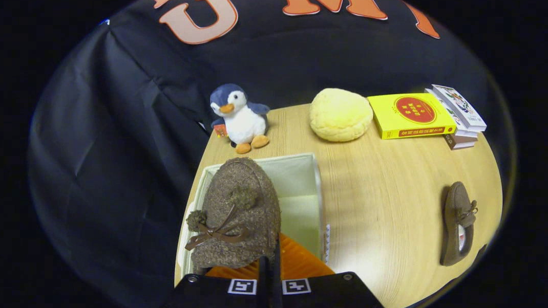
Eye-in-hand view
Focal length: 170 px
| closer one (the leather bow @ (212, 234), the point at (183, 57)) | leather bow @ (212, 234) |
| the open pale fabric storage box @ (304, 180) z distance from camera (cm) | 29.2 |
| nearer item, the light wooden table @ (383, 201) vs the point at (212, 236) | point at (212, 236) |
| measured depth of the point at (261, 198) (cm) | 12.5 |
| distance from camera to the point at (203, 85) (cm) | 69.2 |
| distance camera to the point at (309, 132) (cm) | 49.7 |
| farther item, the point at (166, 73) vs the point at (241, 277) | point at (166, 73) |
